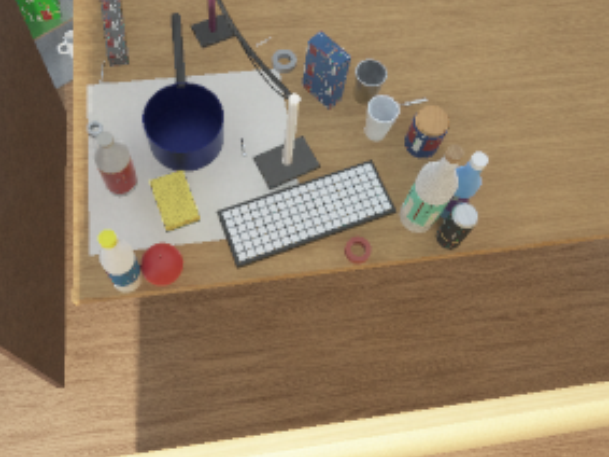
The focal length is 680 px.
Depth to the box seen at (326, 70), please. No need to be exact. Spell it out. one hundred forty-three centimetres
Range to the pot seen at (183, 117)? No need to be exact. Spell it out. one hundred fifty-one centimetres
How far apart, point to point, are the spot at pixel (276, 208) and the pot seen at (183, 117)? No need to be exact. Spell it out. thirty centimetres
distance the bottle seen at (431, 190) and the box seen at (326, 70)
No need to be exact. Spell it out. thirty-six centimetres
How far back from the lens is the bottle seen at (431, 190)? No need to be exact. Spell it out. one hundred twenty-eight centimetres
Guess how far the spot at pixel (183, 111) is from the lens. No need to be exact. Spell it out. one hundred fifty-one centimetres
